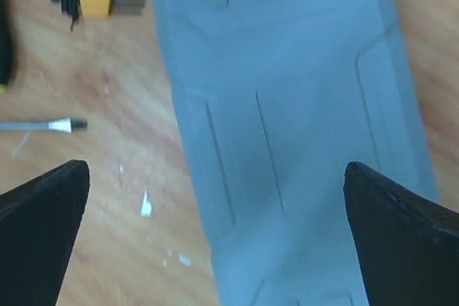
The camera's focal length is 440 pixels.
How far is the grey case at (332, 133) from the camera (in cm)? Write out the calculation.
Real size ≈ 11.6 cm
Opposite edges: (189, 167), (419, 114)
Size in the image = √((419 - 189)² + (167 - 114)²) = 236 px
Distance = focal length × real size / size in the image = 440 × 11.6 / 236 = 21.6 cm
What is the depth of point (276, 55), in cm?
21.2
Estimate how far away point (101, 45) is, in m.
0.274
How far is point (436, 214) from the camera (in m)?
0.097
